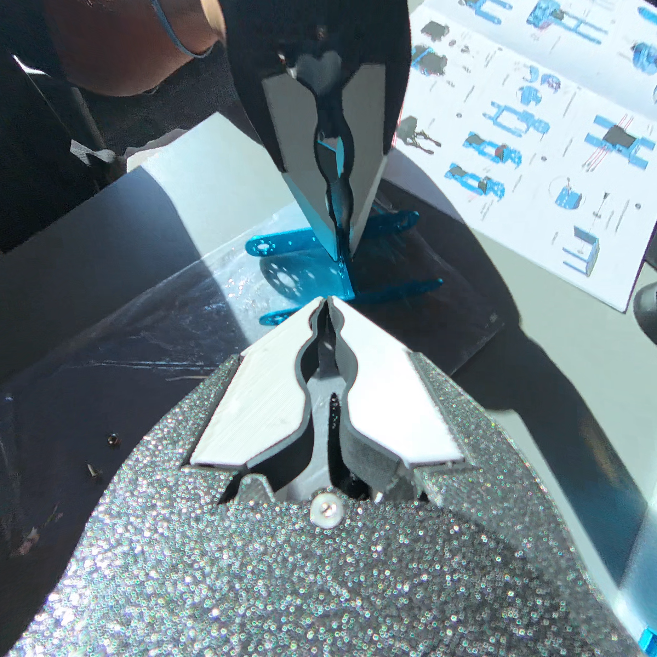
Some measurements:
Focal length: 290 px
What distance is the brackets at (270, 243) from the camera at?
0.195 meters

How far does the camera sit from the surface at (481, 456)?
0.064 meters

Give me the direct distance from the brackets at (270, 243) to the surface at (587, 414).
0.253 meters

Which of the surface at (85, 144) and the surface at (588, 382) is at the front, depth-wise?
the surface at (588, 382)

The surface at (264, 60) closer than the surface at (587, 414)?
yes

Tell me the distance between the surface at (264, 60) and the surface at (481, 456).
0.184 meters

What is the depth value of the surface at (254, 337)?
0.196 meters

